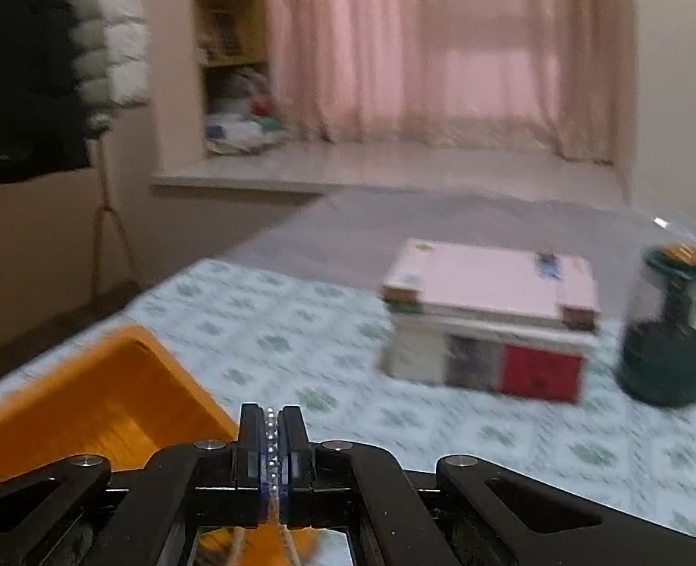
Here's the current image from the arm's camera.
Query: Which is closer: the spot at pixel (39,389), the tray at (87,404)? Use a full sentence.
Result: In this photo, of the spot at pixel (39,389) and the tray at (87,404), the one closer to the camera is the spot at pixel (39,389).
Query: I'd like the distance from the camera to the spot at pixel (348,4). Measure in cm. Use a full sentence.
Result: The spot at pixel (348,4) is at a depth of 207.9 centimetres.
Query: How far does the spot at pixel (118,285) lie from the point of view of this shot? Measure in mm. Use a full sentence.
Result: Seen from the camera, the spot at pixel (118,285) lies at a depth of 1894 millimetres.
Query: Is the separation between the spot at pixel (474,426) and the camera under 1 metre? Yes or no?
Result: Yes
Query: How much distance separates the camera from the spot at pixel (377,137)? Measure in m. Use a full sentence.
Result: The distance from the camera to the spot at pixel (377,137) is 2.224 metres.
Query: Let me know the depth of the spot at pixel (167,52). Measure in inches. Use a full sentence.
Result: The z-distance from the camera to the spot at pixel (167,52) is 68.9 inches.
